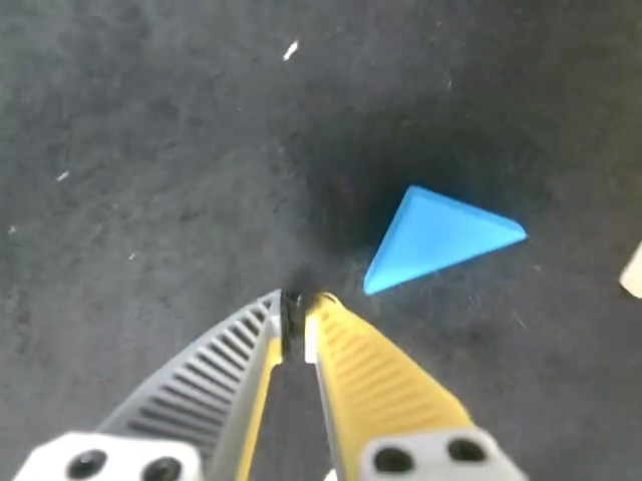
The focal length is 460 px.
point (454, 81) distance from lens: 4.5 in
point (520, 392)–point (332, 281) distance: 3.5 in
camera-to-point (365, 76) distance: 4.5 in
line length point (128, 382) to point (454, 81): 5.7 in
